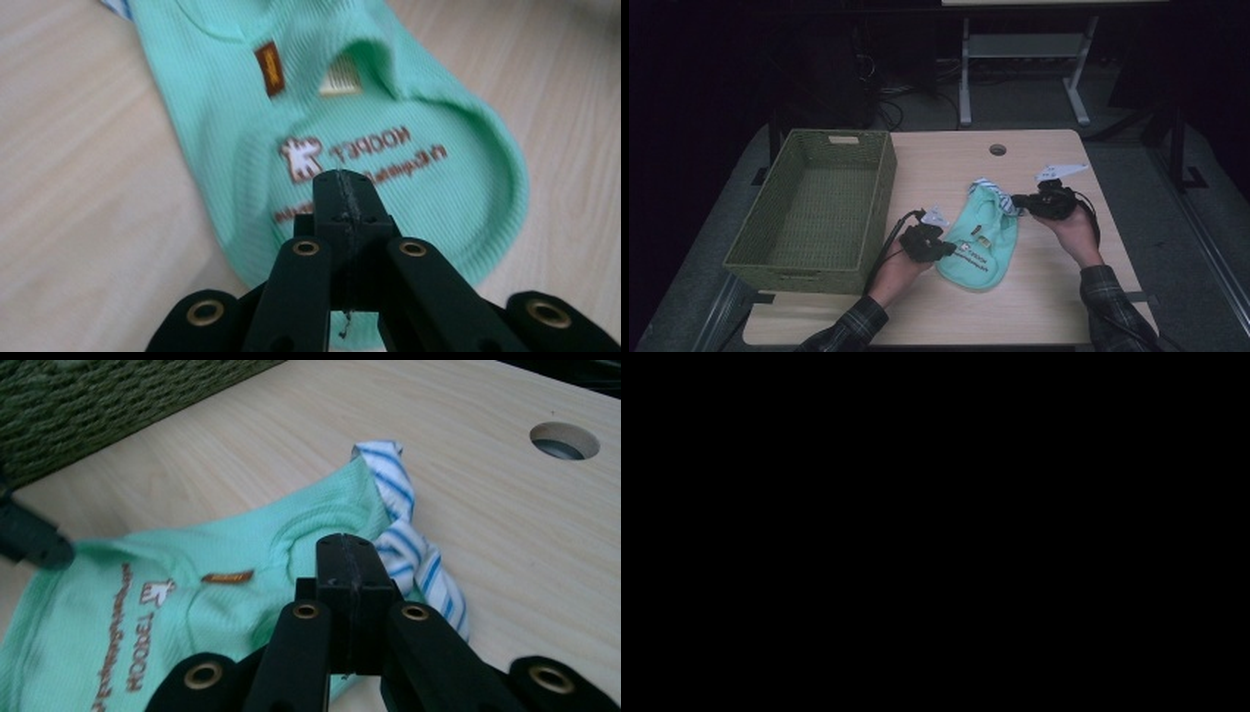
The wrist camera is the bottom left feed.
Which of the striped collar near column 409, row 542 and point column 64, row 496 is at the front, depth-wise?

The striped collar near column 409, row 542.

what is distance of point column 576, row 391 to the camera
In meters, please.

Approx. 0.295 m.

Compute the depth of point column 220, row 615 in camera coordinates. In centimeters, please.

Approx. 17.6 cm.

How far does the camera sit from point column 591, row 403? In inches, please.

Approx. 11.2 in.

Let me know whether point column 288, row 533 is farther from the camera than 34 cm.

No.

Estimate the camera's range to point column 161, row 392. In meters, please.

Approx. 0.314 m.

